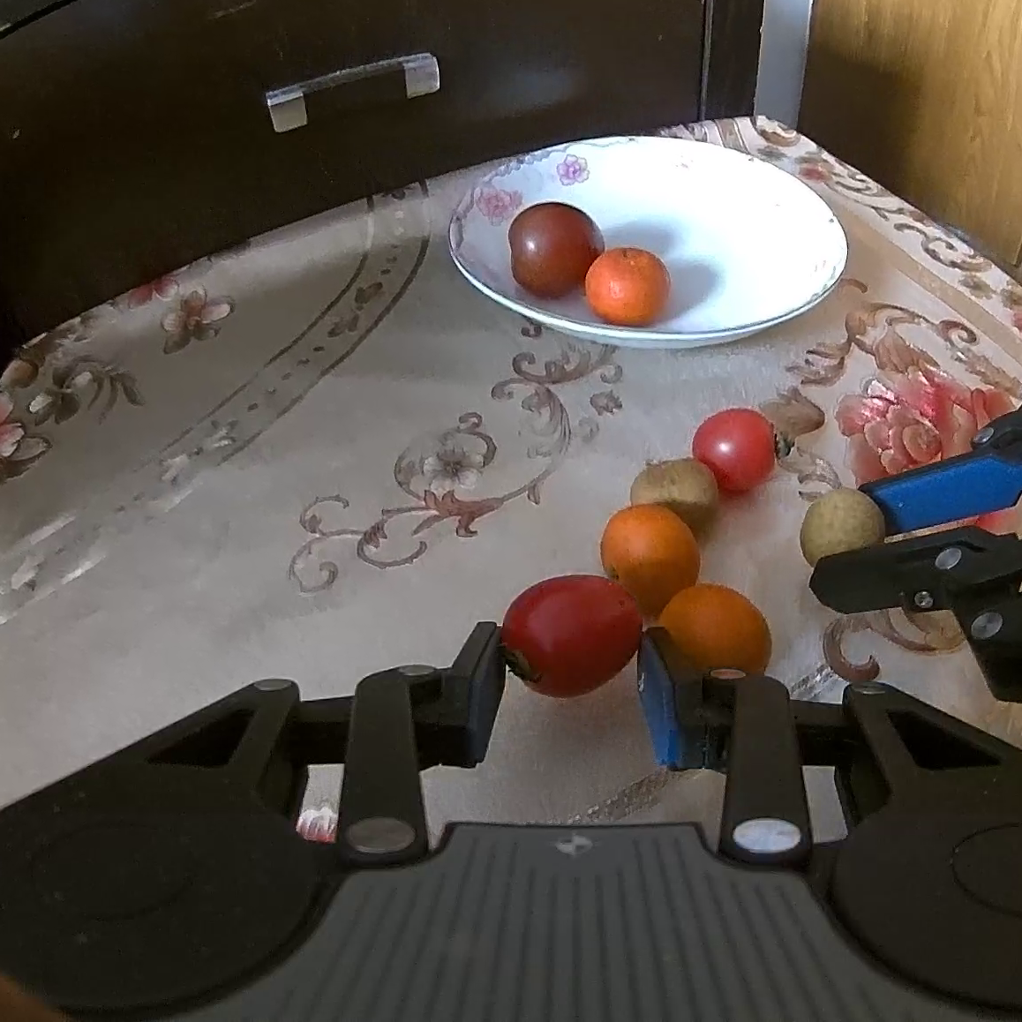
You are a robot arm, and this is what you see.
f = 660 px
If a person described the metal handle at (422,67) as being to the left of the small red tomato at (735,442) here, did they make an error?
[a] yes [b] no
[b] no
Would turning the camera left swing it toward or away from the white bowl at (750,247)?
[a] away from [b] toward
[a] away from
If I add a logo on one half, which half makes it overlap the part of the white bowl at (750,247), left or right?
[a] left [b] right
[b] right
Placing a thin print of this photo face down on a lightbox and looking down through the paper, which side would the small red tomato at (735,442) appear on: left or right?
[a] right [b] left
[b] left
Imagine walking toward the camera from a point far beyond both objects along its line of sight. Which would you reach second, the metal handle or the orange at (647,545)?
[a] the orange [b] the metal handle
[a] the orange
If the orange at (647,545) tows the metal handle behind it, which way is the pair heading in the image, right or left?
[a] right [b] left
[a] right
